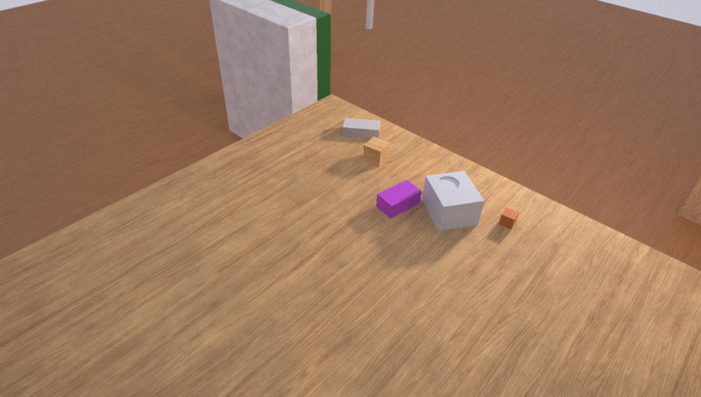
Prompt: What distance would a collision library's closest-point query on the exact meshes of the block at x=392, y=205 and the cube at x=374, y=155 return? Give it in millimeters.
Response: roughly 92 millimetres

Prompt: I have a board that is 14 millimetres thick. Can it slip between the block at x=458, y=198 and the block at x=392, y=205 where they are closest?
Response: no

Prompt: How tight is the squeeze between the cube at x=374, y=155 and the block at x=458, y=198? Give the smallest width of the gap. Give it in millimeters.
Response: roughly 126 millimetres

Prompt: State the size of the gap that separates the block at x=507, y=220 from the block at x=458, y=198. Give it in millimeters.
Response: roughly 38 millimetres

